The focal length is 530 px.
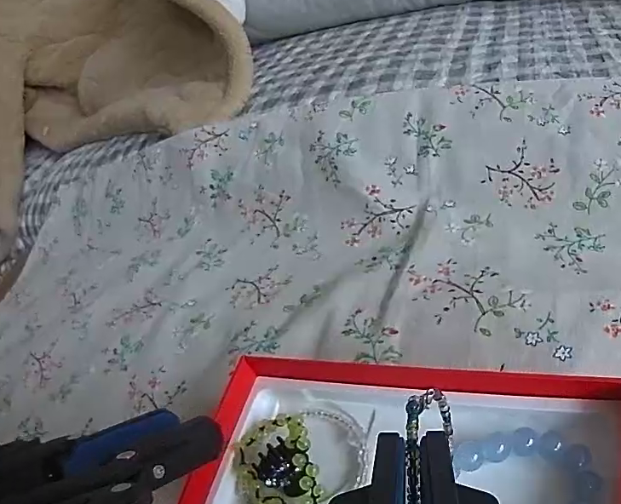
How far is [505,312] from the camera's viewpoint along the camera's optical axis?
10.59 inches

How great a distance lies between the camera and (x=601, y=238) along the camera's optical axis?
29.8 centimetres

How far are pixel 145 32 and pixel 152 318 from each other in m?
0.58

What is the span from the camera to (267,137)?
485mm

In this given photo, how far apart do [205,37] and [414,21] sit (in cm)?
27.6

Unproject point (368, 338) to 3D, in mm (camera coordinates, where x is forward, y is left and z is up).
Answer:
(294, -33, -49)

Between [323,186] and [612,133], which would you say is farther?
[323,186]

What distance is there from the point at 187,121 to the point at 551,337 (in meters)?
0.42

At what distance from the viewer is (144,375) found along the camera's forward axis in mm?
361

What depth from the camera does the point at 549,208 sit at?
0.34 m

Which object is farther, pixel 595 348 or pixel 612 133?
pixel 612 133

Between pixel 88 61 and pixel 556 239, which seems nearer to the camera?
pixel 556 239

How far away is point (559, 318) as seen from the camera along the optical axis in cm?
25.1

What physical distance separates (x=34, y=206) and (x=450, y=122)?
64.9cm

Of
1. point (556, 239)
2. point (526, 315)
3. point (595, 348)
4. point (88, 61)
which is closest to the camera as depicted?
point (595, 348)

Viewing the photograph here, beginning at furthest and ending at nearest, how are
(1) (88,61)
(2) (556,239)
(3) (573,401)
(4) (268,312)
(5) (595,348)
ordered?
1. (1) (88,61)
2. (4) (268,312)
3. (2) (556,239)
4. (5) (595,348)
5. (3) (573,401)

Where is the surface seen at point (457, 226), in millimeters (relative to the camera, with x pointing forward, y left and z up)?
(354, -101, 18)

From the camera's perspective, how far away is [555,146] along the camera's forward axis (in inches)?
13.61

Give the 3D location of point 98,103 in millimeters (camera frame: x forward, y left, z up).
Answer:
(835, 373, 259)

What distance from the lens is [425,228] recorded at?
0.36 meters

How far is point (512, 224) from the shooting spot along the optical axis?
339 mm

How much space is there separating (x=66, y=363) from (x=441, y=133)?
1.190 feet

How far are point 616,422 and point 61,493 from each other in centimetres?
19.1
